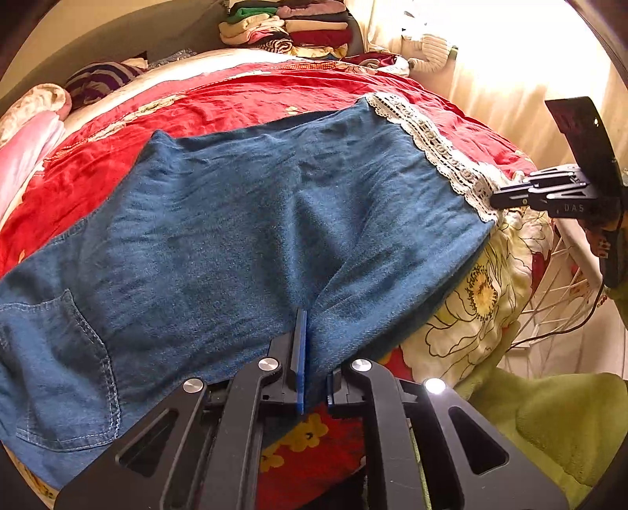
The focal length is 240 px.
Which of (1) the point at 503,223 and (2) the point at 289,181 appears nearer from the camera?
(2) the point at 289,181

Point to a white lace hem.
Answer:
(436, 153)

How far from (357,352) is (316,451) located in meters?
0.065

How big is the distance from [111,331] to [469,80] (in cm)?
174.0

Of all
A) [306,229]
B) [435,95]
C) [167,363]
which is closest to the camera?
[167,363]

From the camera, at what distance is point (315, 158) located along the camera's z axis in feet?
0.551

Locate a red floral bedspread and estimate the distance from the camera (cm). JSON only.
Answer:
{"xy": [251, 98], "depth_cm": 29.5}

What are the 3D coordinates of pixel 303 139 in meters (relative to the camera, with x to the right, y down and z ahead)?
(-0.007, -0.095, 0.176)

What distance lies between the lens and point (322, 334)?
4.04 inches

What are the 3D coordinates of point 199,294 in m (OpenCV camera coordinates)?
(-0.056, 0.018, 0.111)

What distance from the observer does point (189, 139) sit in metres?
0.164

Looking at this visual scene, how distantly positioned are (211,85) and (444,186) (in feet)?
1.498

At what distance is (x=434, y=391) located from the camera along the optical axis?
6.2 centimetres

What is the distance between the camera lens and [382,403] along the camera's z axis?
2.34 inches

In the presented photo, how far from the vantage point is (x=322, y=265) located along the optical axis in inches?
5.17

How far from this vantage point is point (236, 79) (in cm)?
36.3

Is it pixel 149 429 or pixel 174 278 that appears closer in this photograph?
pixel 149 429

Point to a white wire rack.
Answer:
(560, 298)

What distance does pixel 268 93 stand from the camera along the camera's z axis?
1.028ft

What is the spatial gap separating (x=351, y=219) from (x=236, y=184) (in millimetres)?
78
